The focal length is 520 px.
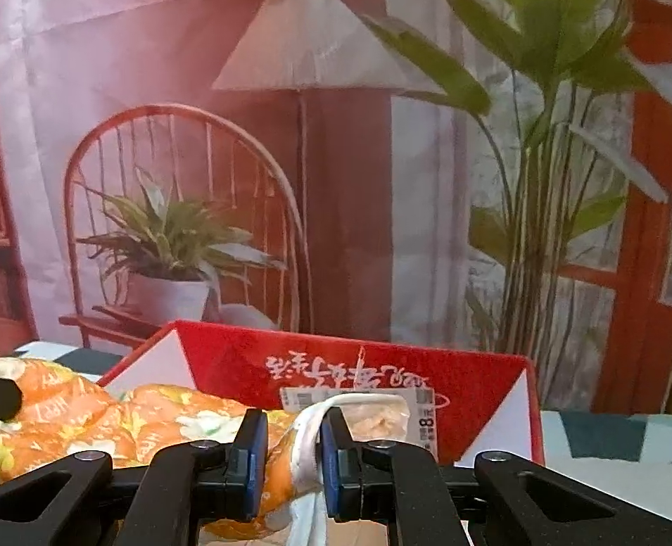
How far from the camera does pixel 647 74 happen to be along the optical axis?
0.481 m

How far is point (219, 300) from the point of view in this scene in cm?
73.7

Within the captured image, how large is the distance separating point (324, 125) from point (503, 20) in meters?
0.246

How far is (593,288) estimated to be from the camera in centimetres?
58.0

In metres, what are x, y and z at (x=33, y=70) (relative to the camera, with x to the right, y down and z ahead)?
(-0.471, -0.330, 0.690)

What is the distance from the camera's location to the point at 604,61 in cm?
49.3

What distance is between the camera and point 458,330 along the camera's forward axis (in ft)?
2.169

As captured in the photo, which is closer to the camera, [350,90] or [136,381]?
[136,381]

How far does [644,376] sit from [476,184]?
331 millimetres

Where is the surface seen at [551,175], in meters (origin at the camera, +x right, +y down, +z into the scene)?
(0.244, -0.111, 0.555)

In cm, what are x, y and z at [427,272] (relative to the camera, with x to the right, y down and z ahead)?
(11.3, -0.1, 64.8)

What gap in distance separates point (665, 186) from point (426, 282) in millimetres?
321

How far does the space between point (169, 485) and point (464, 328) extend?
61.1 cm

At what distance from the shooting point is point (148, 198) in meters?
0.711

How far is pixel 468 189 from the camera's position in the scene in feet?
1.946

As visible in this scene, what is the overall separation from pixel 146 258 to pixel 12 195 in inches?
12.04

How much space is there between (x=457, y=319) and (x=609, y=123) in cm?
30.7

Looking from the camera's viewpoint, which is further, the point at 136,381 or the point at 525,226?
the point at 525,226

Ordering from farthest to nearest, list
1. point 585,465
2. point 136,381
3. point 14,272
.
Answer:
point 14,272
point 585,465
point 136,381

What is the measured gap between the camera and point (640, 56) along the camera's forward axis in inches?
18.74

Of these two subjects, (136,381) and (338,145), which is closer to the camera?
(136,381)

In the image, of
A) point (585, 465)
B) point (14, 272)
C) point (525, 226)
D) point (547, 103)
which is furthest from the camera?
point (14, 272)

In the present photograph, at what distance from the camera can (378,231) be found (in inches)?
25.41
